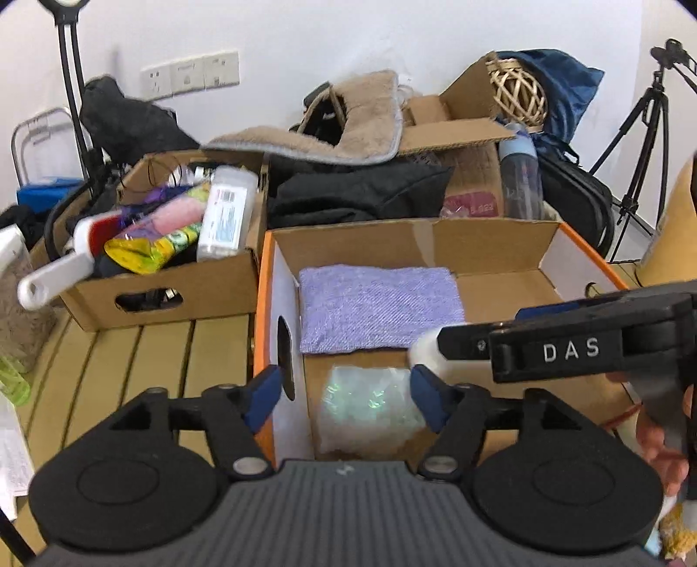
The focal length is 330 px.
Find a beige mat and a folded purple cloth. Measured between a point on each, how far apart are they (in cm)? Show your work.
Beige mat: pixel (349, 131), depth ≈ 42.6 cm
Folded purple cloth: pixel (379, 312), depth ≈ 25.8 cm
Gap across the image ≈ 24.5 cm
Depth gap = 42.6 − 25.8 = 16.8 cm
Distance = √(gap across the image² + depth gap²) = √(24.5² + 16.8²) = 29.7 cm
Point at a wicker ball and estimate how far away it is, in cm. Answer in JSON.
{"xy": [521, 92], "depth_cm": 57.8}
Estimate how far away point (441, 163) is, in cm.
45.0
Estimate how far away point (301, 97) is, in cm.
66.9
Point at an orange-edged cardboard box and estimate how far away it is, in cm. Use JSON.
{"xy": [575, 249], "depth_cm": 28.9}
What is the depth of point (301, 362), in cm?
24.1
